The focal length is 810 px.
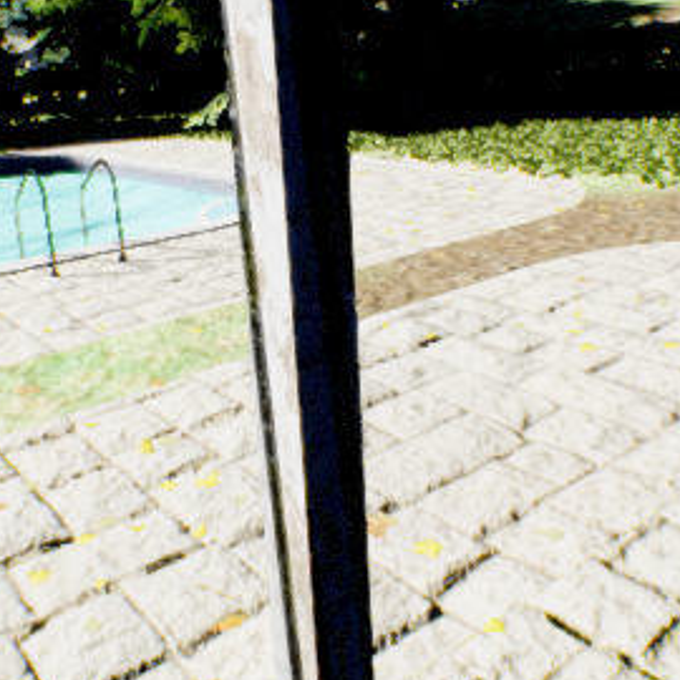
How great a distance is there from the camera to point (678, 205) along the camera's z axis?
850 cm

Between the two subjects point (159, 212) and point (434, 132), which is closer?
point (159, 212)

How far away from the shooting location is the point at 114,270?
712cm

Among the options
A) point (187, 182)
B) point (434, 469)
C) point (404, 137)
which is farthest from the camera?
point (404, 137)

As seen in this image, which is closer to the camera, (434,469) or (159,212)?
(434,469)

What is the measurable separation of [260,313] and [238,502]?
197 cm

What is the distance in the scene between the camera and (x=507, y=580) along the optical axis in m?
2.93

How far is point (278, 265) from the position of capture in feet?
4.99

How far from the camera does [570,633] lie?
2700 millimetres

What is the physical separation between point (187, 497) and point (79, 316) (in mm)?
2883

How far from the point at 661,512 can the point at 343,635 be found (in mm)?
1901

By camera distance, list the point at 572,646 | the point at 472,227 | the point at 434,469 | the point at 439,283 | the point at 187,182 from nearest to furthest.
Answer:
the point at 572,646, the point at 434,469, the point at 439,283, the point at 472,227, the point at 187,182

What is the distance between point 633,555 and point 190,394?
2392mm

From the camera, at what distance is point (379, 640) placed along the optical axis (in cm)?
267

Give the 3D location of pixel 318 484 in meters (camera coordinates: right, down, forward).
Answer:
(-0.05, 0.29, 1.68)

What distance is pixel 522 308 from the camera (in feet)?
18.5

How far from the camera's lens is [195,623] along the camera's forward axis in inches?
108

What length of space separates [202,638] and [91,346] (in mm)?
3040

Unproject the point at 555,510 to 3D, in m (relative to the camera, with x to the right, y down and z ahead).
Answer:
(0.82, 0.64, 3.33)

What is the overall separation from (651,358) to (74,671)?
3.47m

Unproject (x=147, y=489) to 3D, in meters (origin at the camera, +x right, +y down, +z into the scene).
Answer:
(-0.85, 0.64, 3.55)

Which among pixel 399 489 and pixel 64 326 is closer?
pixel 399 489

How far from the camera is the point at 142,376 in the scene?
15.7 feet
